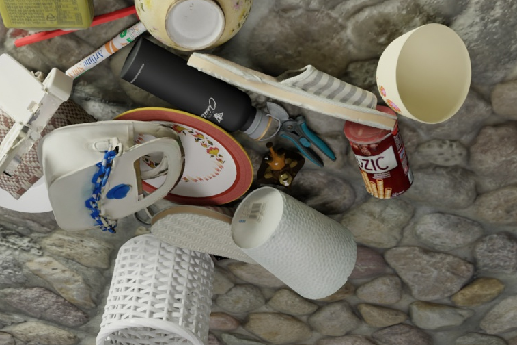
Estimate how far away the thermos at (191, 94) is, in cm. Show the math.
Edges: (128, 55), (274, 135)
Real span across the view ~ 22.6 cm
Apparent span = sqrt((274 - 128)**2 + (135 - 55)**2) = 166 px
Focal length ~ 630 px
Distance = focal length * real span / apparent span = 630 * 22.6 / 166 = 85.8 cm
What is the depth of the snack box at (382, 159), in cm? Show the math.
Edges: (360, 123), (385, 198)
Real span across the view ~ 11.1 cm
Apparent span = sqrt((385 - 360)**2 + (198 - 123)**2) = 79 px
Distance = focal length * real span / apparent span = 630 * 11.1 / 79 = 88.5 cm
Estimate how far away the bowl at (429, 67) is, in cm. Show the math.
Edges: (430, 23), (430, 124)
Real span across the view ~ 12.4 cm
Apparent span = 124 - 23 = 101 px
Distance = focal length * real span / apparent span = 630 * 12.4 / 101 = 77.3 cm
